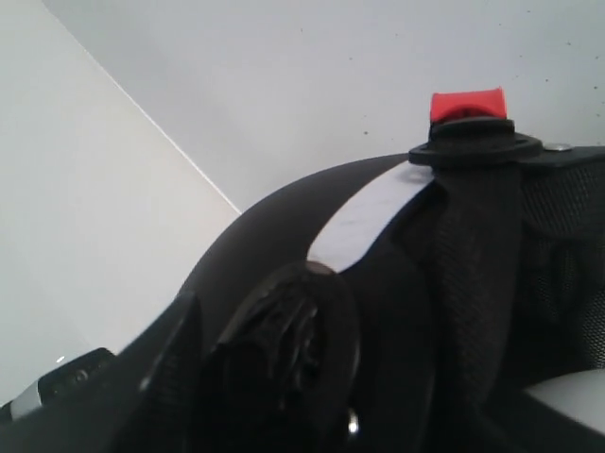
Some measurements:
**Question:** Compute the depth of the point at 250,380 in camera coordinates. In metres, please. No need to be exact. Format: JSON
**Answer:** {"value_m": 0.08}

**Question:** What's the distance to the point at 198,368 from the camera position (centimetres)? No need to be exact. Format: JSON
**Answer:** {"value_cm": 8}

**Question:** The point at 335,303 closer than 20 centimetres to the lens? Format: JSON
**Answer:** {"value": true}

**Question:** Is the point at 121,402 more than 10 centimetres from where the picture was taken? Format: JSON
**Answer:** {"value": false}

